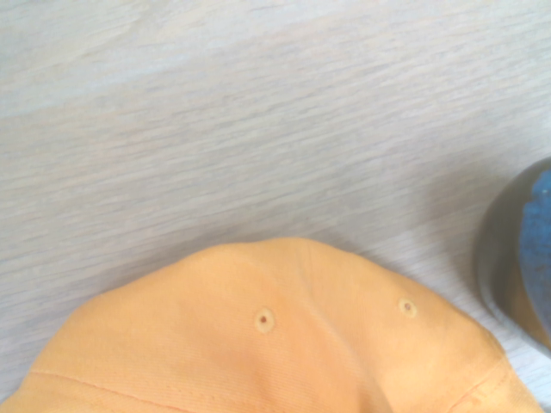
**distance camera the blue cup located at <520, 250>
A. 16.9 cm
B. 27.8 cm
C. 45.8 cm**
A

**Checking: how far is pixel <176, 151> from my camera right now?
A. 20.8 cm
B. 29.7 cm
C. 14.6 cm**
A

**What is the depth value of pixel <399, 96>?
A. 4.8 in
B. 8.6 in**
B

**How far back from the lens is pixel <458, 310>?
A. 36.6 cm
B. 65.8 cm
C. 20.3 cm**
C

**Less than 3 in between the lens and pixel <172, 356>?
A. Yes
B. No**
B

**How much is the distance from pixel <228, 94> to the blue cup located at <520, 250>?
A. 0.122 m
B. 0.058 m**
A

